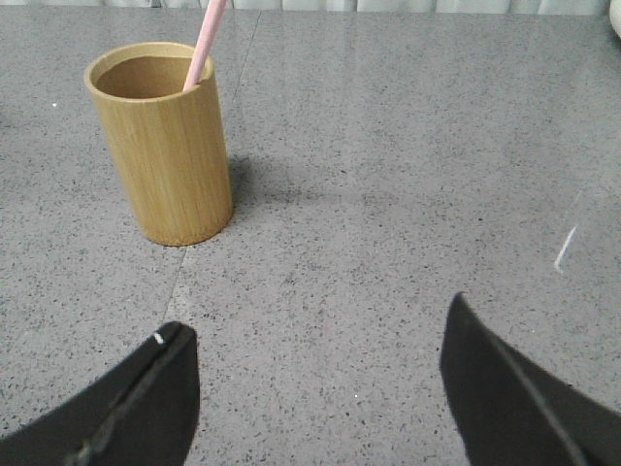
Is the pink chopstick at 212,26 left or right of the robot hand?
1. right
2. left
2
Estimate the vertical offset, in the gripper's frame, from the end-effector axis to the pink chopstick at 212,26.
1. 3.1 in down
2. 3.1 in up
2
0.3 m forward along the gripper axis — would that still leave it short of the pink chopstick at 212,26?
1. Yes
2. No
2
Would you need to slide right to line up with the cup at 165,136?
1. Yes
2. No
2
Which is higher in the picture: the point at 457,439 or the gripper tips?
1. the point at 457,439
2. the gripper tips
2
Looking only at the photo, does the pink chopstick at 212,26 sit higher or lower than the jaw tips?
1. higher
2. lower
1
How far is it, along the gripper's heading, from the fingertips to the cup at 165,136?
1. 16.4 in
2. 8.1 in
2
